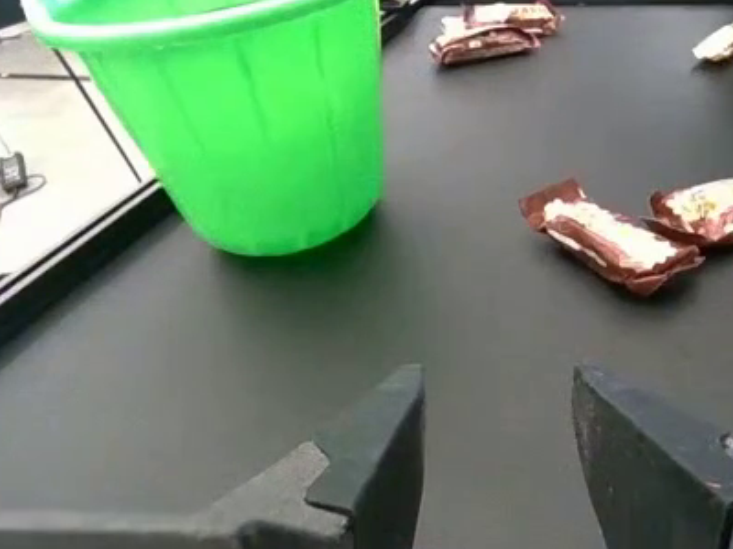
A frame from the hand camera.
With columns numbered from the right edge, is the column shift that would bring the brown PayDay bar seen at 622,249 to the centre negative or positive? Positive
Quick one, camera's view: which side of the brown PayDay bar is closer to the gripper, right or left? Left
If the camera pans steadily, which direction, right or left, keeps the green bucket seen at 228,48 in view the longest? Left
